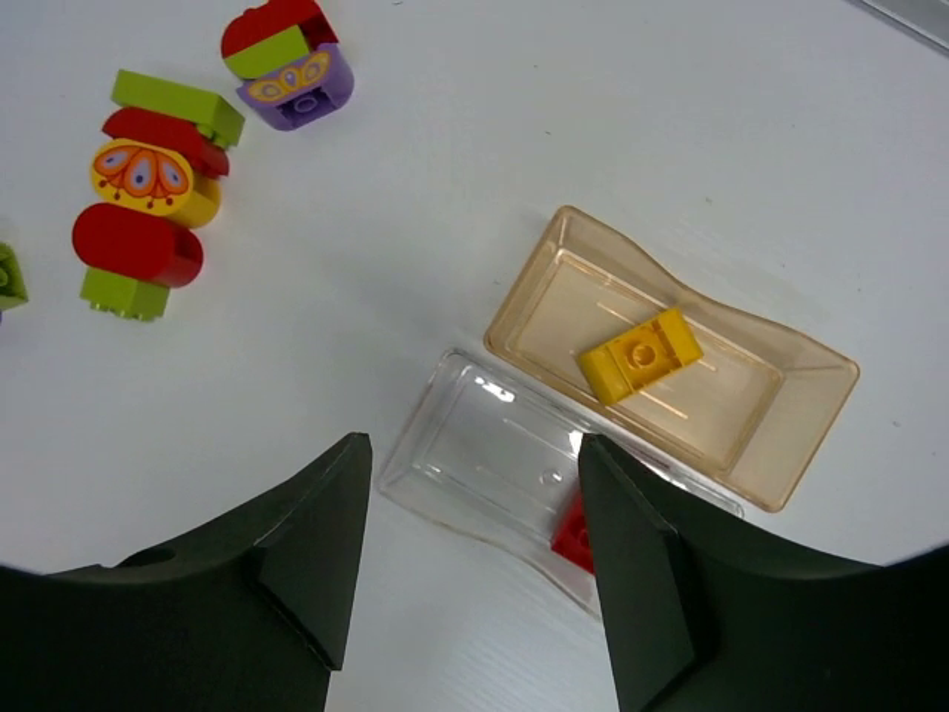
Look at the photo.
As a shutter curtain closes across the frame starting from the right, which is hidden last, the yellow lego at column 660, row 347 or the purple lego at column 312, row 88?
the purple lego
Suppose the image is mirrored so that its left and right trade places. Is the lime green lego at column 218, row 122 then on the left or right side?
right
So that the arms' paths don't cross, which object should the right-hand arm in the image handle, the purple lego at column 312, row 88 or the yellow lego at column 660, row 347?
the yellow lego
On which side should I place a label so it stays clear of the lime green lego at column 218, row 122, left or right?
right
